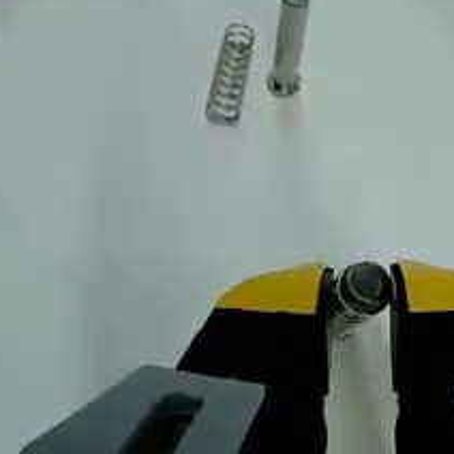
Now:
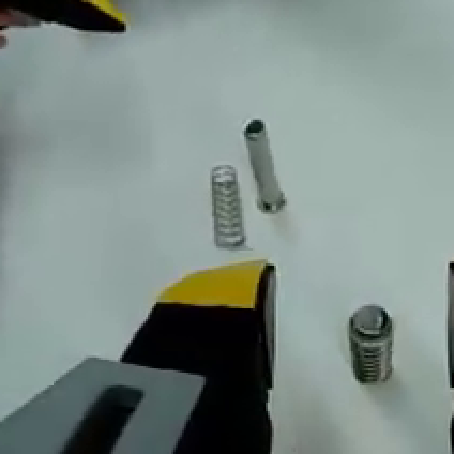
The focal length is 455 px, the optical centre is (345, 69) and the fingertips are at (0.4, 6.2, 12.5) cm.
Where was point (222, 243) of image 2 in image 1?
[213, 114]
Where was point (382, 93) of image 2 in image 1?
[442, 5]
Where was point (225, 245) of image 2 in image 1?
[217, 118]
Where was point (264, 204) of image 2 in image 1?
[274, 83]
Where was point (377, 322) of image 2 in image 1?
[377, 288]
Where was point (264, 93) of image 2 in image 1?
out of view
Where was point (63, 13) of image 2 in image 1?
out of view
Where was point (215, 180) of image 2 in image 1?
[227, 39]
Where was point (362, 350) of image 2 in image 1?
[348, 316]
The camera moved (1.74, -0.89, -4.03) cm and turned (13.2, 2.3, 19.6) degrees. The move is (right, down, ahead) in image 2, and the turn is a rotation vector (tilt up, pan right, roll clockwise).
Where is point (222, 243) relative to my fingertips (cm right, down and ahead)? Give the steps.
Match in image 1: (213, 114)
Lens distortion: too large to triangulate
Estimated depth ≈ 22.9 cm
Right of the camera ≈ -6.7 cm
Down from the camera ≈ 9.5 cm
Offset = (right, down, depth) - fingertips = (-6.7, 9.5, 22.9) - (0.4, 6.2, 12.5) = (-7.1, 3.3, 10.4) cm
Is that point where the fingertips would close? no
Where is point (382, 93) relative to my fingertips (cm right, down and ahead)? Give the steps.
Match in image 1: (442, 5)
Lens distortion: small
With the camera's turn undone = (442, 5) rotated by (-13.2, -2.3, -19.6) degrees = (413, 83)
Shift in x = 413 - 382 = 31 px
Pixels from centre = 413 - 345 = 68 px
Depth = (focal length · move right - pixels from centre · move ahead) / shift = (455 · 1.74 - 68 · (-4.03)) / 31 = (791.7 - (-274.04)) / 31 = 1065.74 / 31 = 34.4 cm
Right of the camera = (x - centre x) · depth / focal length = (382 - 345) · 34.4 / 455 = 2.8 cm
Down from the camera = (y - centre y) · depth / focal length = (93 - 69) · 34.4 / 455 = 1.8 cm
Offset = (right, down, depth) - fingertips = (2.8, 1.8, 34.4) - (0.4, 6.2, 12.5) = (2.4, -4.4, 21.9) cm
Is that point where the fingertips would close? no
